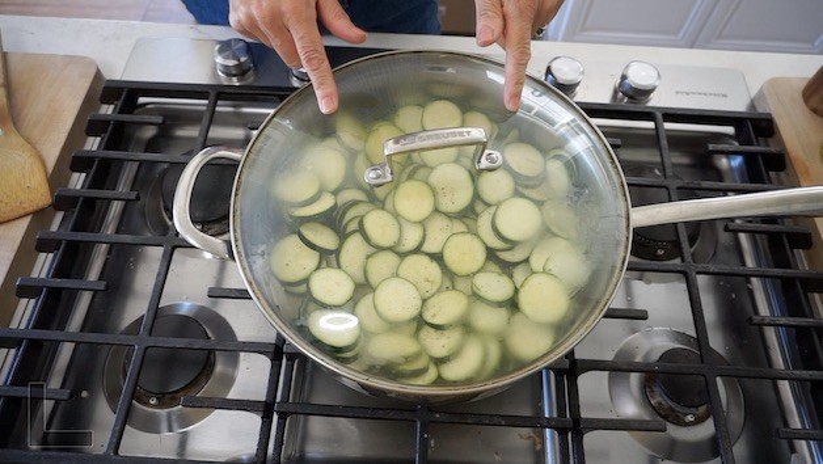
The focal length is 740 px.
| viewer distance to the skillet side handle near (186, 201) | 578 millimetres. |
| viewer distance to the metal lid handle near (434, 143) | 565 millimetres. |
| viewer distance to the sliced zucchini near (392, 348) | 574 millimetres. |
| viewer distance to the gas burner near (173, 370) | 651 millimetres. |
